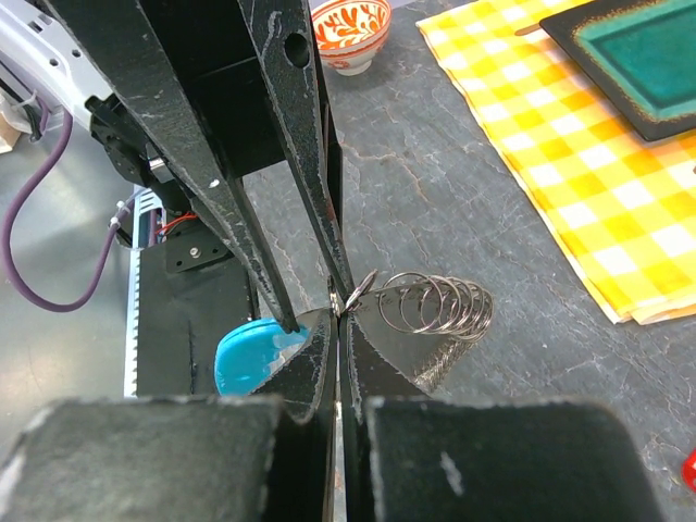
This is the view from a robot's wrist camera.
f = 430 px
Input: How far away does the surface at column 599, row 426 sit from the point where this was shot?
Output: roughly 1.3 inches
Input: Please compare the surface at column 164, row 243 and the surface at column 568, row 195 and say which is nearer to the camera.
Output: the surface at column 568, row 195
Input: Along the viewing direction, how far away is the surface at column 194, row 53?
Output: roughly 5.4 inches
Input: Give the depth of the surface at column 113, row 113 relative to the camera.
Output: roughly 13.9 inches
